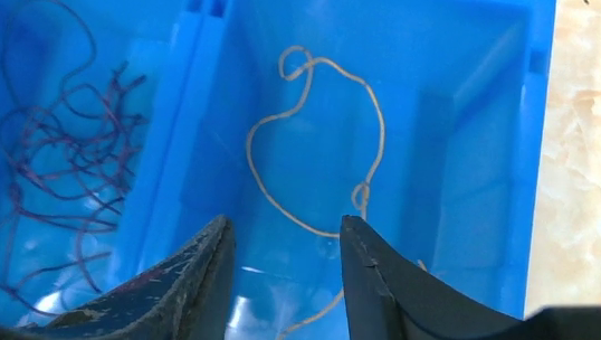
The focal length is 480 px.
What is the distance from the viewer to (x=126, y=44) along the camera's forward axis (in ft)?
1.01

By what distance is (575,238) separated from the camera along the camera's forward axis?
29.9 centimetres

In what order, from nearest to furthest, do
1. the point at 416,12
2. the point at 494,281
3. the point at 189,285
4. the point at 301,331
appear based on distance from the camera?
1. the point at 189,285
2. the point at 494,281
3. the point at 416,12
4. the point at 301,331

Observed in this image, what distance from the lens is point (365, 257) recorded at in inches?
4.11

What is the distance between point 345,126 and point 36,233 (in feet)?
0.68

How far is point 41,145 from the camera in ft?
1.02

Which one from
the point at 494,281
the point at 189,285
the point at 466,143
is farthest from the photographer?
the point at 466,143

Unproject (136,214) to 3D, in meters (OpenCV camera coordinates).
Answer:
(-0.066, 0.018, 0.196)

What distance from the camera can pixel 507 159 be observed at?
0.672 ft

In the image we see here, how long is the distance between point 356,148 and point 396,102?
0.131 ft

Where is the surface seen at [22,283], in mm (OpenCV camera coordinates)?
(-171, 70, 298)

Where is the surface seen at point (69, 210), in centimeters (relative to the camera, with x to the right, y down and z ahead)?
(-14.6, 2.6, 30.5)

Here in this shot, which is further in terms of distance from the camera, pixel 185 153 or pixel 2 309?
pixel 2 309

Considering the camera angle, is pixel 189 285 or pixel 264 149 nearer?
pixel 189 285

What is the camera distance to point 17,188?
1.010ft

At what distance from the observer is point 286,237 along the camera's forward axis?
301 mm

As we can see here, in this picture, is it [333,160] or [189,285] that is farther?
[333,160]

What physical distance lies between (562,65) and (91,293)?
1.109ft

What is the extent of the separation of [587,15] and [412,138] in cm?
15.3

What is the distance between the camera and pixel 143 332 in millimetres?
63

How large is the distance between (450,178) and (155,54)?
0.20 meters

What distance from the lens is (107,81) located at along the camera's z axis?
0.32m

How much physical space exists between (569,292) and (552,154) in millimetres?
86
